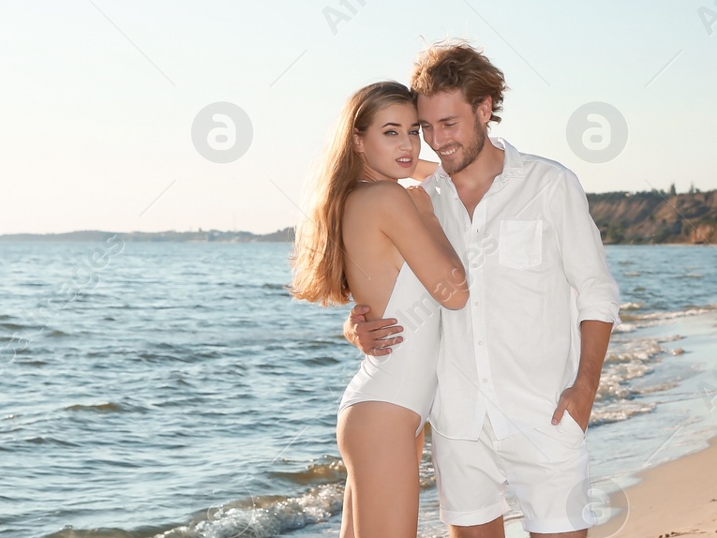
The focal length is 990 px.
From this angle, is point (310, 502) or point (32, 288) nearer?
point (310, 502)

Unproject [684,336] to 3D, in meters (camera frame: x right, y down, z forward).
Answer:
(6.54, 1.36, 19.56)

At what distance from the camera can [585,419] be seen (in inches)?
123

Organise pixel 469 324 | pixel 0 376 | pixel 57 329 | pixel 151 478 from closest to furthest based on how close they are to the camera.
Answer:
pixel 469 324 → pixel 151 478 → pixel 0 376 → pixel 57 329

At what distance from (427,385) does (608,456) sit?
6104 millimetres

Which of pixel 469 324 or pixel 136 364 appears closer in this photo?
pixel 469 324

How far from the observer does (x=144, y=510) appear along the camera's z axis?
7.76 m

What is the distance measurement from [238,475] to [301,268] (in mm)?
5875

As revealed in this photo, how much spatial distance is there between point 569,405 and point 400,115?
3.48 ft

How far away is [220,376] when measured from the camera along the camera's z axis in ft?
52.4

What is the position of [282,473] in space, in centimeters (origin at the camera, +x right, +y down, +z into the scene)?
(-67, 183, 883)

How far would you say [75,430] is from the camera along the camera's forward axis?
36.7 feet

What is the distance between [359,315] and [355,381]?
212mm

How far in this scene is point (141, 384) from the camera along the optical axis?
1504cm

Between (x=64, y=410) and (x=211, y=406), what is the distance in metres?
1.81

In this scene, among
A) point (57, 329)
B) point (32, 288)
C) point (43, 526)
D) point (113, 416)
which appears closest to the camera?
point (43, 526)

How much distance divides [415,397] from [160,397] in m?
11.1

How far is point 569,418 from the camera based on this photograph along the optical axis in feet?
10.1

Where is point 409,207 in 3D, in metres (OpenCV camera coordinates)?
(0.16, -0.19, 3.09)

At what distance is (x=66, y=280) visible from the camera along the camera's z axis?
1852 inches

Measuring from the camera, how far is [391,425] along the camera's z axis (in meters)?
3.11

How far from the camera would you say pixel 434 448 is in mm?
3211

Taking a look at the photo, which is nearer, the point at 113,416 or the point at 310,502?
the point at 310,502
